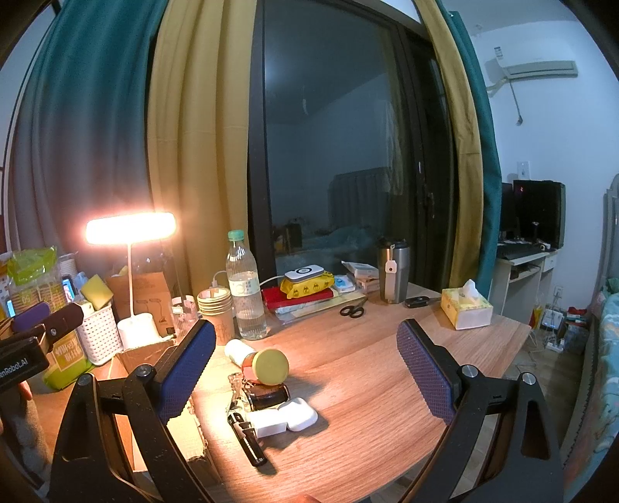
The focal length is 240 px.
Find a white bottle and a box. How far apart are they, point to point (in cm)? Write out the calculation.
White bottle: at (241, 267), depth ≈ 45.4 cm
Box: at (465, 313), depth ≈ 39.6 cm
Offset in the image plane ≈ 45.9 cm
Depth offset = 45.4 − 39.6 = 5.8 cm
Total distance = √(offset in the image plane² + depth offset²) = √(45.9² + 5.8²) = 46.3 cm
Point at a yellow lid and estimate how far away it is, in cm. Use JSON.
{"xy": [269, 365], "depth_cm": 31.3}
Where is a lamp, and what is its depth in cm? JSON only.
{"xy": [123, 229], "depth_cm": 29.2}
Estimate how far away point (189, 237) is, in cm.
57.4
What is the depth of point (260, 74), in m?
0.591
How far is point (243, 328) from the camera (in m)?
0.482
